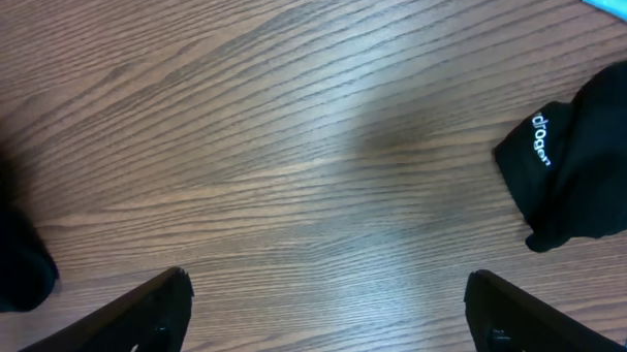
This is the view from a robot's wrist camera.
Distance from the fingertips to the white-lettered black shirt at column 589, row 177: 219 millimeters.
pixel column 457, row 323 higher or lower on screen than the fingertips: Lower.
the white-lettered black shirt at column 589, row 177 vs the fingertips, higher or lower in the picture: Higher.
